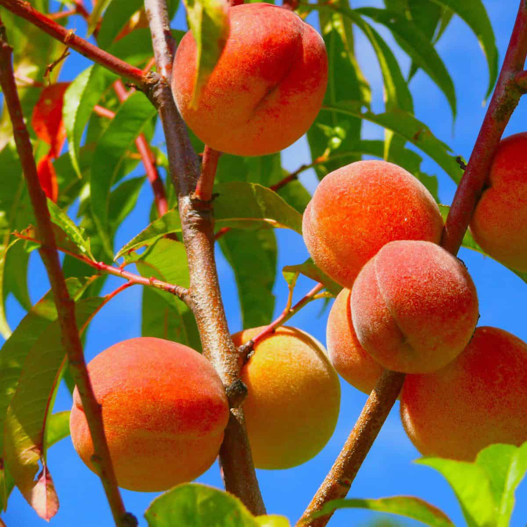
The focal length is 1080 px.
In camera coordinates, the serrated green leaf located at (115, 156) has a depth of 56.8cm.
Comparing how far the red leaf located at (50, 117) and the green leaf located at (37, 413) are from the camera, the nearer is the green leaf.
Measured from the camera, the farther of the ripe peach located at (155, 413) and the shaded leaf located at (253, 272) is the shaded leaf.
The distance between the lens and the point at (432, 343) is 37.7cm.
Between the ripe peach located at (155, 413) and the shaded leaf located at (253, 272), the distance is 23.2cm.
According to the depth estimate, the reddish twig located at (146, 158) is 63.6cm from the camera.
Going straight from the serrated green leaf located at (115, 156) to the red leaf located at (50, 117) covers 8.8cm.
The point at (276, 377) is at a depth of 46.0cm.
